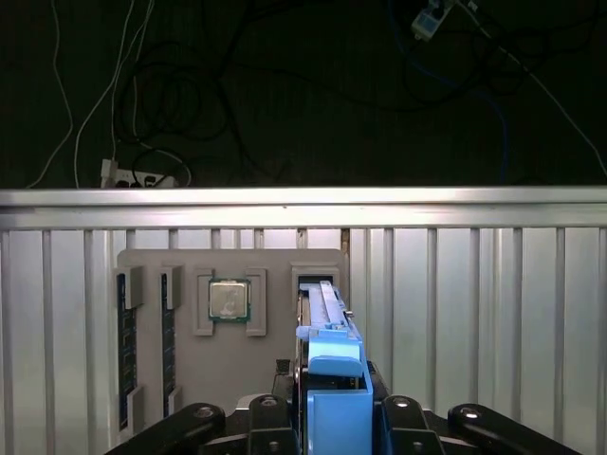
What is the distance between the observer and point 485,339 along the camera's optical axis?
34.7cm

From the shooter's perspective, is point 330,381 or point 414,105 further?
point 414,105

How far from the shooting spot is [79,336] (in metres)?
0.349

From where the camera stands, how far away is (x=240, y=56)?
46.15 inches

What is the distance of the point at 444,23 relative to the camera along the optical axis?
116.2cm

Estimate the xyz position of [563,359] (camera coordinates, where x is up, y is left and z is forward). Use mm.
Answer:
(-119, -244, 347)

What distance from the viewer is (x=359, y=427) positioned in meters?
0.112

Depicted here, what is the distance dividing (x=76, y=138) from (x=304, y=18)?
0.819 m

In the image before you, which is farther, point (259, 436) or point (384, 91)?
point (384, 91)

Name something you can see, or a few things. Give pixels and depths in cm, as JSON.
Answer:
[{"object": "grey parts holder", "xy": [151, 261], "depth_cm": 33.8}, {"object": "disk", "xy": [326, 333], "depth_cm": 13.9}]

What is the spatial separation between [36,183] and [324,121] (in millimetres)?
941

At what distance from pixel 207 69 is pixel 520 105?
0.995 metres

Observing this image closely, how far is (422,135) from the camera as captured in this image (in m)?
1.179

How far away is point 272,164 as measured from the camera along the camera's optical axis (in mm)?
1179

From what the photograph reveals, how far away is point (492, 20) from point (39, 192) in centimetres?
132.6

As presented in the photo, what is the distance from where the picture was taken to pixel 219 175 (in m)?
1.180

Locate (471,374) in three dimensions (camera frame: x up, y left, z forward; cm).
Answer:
(-13.3, -15.7, 34.8)

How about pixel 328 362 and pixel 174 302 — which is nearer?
pixel 328 362
